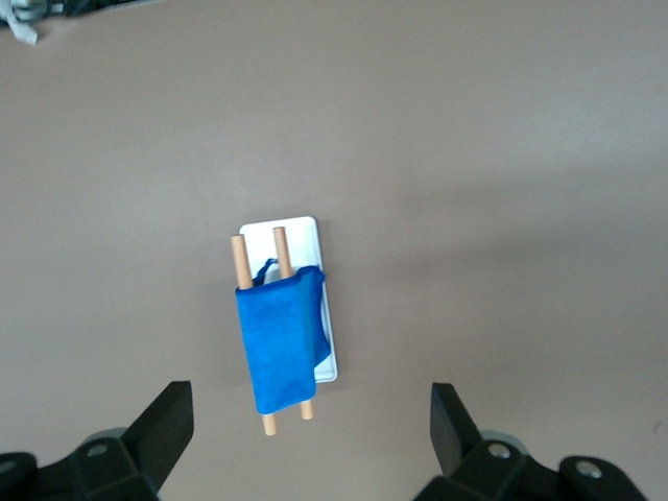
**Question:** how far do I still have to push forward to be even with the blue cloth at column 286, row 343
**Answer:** 11.8 inches.

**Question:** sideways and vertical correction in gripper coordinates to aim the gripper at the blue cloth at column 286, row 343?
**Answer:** 1.9 inches left, then 2.6 inches down.

